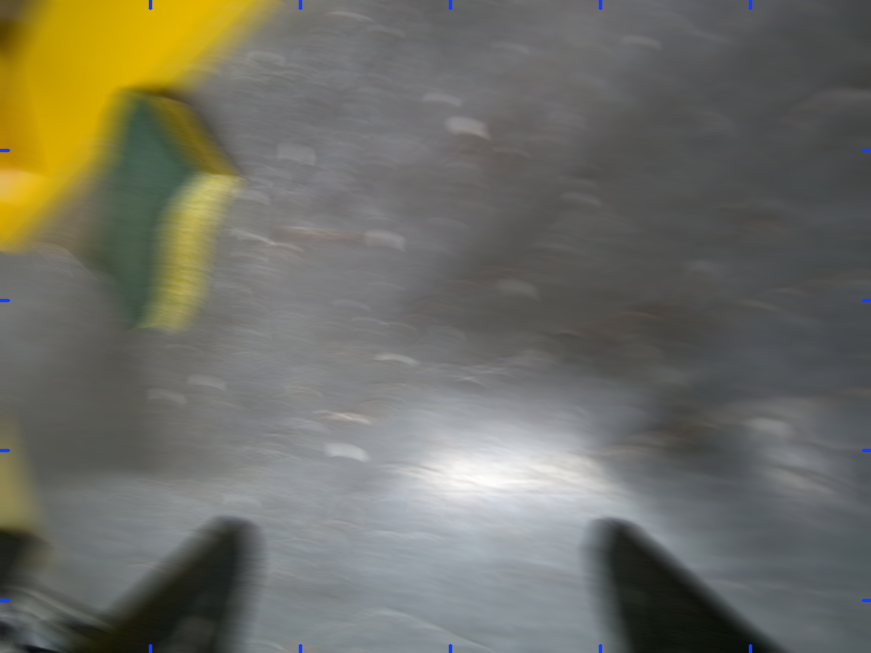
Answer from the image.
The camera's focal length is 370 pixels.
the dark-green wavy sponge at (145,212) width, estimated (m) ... 0.065
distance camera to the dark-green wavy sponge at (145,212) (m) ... 0.197
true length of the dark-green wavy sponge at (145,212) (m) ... 0.116
